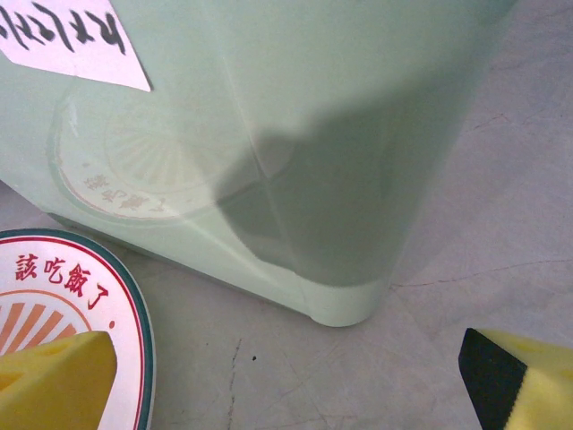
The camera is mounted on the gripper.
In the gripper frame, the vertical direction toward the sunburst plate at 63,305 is down.
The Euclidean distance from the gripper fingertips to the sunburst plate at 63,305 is 5.2 inches.
